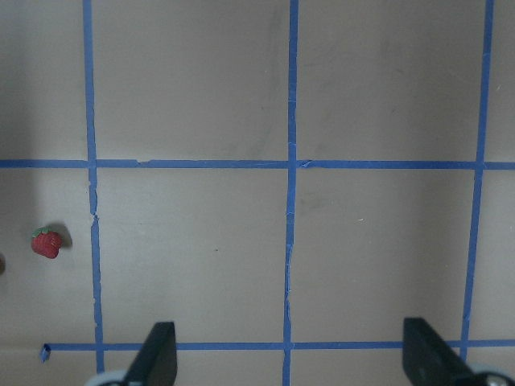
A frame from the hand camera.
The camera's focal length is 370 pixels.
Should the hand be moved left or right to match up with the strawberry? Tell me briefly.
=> Left, judging by the image.
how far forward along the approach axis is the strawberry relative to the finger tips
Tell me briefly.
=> That'd be 26.9 cm.
